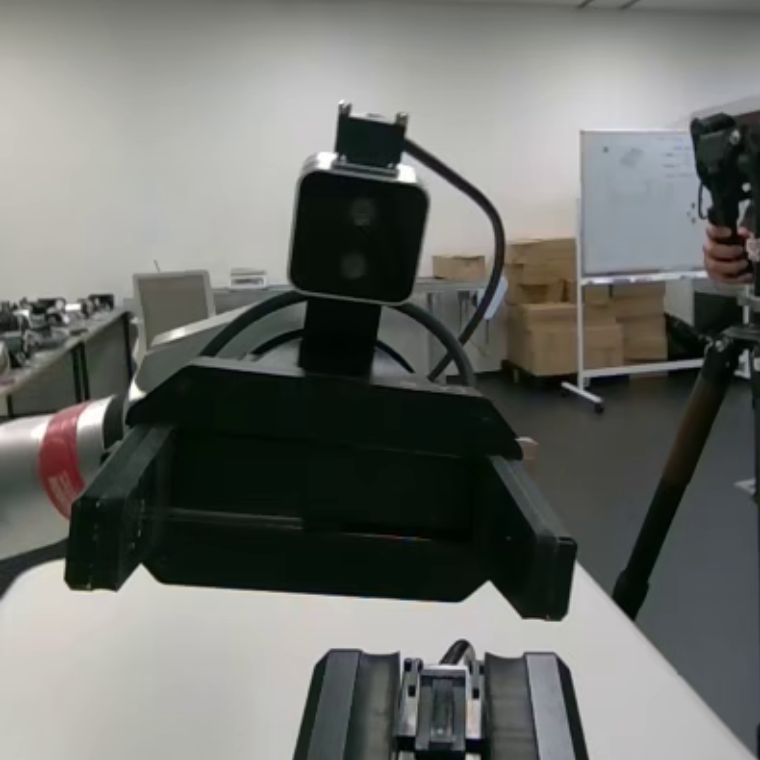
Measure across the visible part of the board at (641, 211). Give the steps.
Real size ≈ 90.1 cm
Endpoints: (641, 131), (641, 270)
Size in pixels = 270 − 131 = 139 px
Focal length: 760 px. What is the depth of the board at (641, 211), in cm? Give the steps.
Distance = focal length × real size / size in pixels = 760 × 90.1 / 139 = 492.6 cm
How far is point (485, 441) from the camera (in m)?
0.229
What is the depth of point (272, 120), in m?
5.251
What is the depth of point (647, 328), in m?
5.429
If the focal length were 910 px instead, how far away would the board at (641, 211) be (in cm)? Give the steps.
Distance = focal length × real size / size in pixels = 910 × 90.1 / 139 = 589.9 cm
